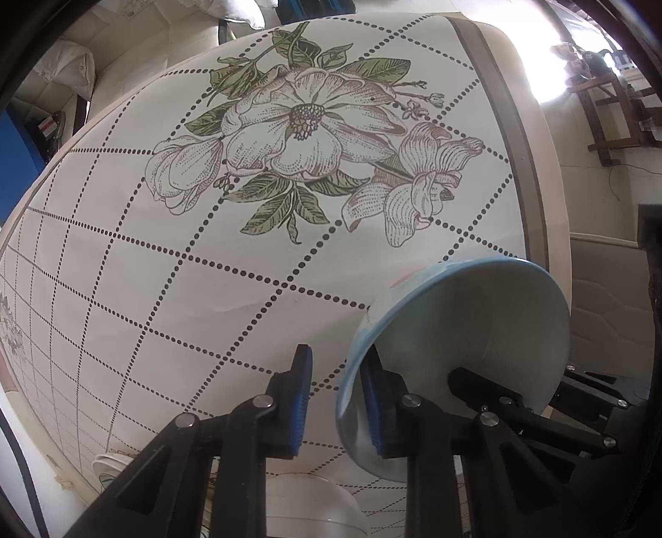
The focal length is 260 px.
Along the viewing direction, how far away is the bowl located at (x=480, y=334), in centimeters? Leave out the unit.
13.4
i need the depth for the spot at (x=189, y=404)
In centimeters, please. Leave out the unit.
15.4
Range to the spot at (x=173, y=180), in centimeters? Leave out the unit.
12.6
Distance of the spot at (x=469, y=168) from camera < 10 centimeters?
no
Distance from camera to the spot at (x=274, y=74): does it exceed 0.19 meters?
no
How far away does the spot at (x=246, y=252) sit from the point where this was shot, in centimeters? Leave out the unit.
13.5
